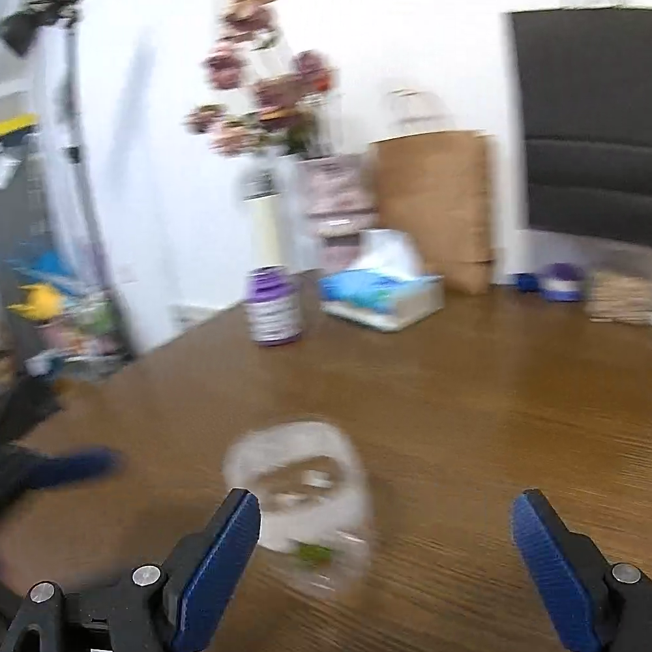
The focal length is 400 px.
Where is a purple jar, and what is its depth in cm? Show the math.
Location: (274, 320)
Edges: (267, 266), (276, 344)
Apparent span = √((276 − 267)² + (344 − 266)²) = 79 px
Physical span ≈ 10.4 cm
Distance from the camera = focal length × physical span ÷ apparent span = 400 × 10.4 ÷ 79 = 52.7 cm
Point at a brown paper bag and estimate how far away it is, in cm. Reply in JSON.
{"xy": [430, 178], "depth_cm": 58.3}
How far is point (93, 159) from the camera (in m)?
1.18
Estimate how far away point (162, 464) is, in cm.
33.1
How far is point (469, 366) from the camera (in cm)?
43.3
